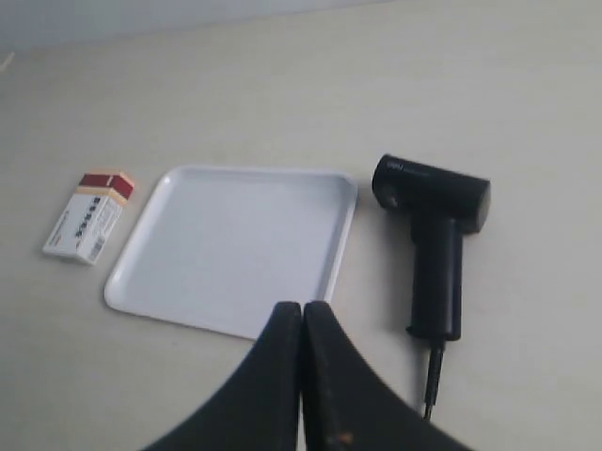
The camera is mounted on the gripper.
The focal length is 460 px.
In this image, the scanner sits on the gripper's right.
Relative to the end effector, the tray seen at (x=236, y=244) falls on the left.
The approach depth from the fingertips to the tray is about 0.356 m.
